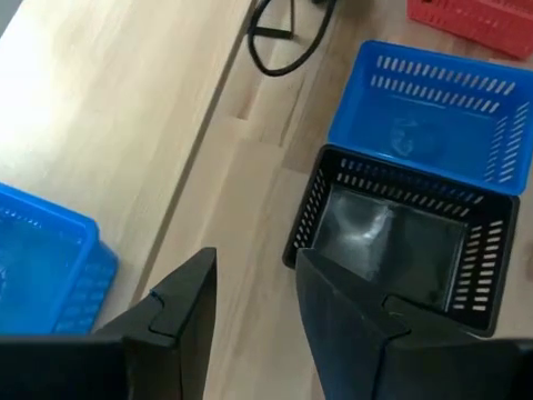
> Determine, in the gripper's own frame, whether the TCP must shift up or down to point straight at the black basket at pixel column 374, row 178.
down
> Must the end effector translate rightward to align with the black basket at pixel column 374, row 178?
yes
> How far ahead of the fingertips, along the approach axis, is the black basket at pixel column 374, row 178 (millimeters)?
216 millimeters
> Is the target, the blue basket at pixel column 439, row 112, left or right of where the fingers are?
right
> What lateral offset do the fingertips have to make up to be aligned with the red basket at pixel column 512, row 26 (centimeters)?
right 25.2 centimeters
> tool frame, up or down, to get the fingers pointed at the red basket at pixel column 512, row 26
up
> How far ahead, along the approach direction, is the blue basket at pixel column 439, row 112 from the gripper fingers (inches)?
10.8 inches
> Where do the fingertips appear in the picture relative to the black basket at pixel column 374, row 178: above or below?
below
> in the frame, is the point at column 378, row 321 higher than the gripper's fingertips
no
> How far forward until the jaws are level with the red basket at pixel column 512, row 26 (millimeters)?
273 millimeters
